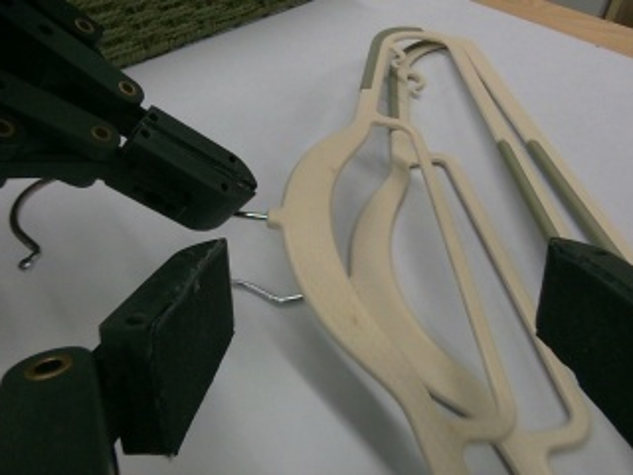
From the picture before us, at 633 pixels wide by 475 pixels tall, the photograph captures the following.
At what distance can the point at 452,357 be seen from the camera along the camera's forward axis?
0.16m

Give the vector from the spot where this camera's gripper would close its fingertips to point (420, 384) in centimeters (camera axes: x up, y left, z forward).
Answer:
(-3.6, -1.3, 0.9)

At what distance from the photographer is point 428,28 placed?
339mm

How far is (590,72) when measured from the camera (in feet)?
0.92

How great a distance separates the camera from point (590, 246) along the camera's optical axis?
8.7cm

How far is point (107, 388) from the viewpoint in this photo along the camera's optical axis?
6.7 cm

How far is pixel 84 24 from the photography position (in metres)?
0.14

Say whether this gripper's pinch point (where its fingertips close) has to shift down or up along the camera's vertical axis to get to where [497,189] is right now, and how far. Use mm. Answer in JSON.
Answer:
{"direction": "up", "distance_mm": 32}

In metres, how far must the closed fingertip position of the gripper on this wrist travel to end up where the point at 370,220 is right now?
0.10

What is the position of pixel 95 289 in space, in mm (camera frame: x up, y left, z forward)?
(-23, 98, 199)

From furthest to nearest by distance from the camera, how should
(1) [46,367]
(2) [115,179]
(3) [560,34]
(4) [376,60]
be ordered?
(3) [560,34] → (4) [376,60] → (2) [115,179] → (1) [46,367]

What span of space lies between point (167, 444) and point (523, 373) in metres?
0.13

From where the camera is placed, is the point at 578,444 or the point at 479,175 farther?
the point at 479,175

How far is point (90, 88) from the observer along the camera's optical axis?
131mm

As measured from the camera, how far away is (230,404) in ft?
0.52

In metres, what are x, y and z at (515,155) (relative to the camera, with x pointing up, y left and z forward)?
(0.046, -0.111, 0.232)

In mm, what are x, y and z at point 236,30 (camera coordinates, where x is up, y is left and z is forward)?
(171, 65, 359)

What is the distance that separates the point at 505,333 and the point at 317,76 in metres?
0.22

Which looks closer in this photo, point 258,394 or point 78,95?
point 78,95

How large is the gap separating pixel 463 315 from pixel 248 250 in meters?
0.10

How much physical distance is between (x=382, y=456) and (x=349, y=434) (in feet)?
0.04

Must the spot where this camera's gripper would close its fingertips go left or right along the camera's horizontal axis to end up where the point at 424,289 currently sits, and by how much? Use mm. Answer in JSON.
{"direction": "right", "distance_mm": 29}

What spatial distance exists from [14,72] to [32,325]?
0.360ft

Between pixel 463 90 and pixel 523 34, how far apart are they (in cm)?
9.7

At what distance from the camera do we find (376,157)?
241 millimetres

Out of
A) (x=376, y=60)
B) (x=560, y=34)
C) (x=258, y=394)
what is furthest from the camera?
(x=560, y=34)

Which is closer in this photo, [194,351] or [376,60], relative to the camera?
[194,351]
